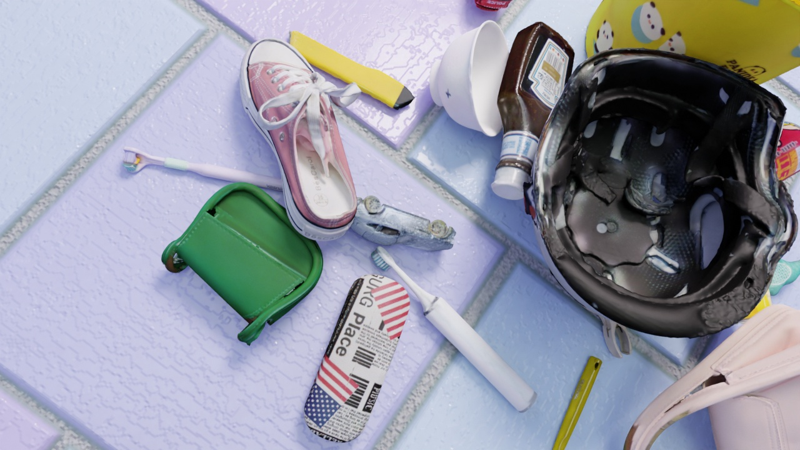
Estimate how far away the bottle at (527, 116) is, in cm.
61.4
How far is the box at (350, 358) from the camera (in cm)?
55.7
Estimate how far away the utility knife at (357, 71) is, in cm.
63.1
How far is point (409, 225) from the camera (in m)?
0.564
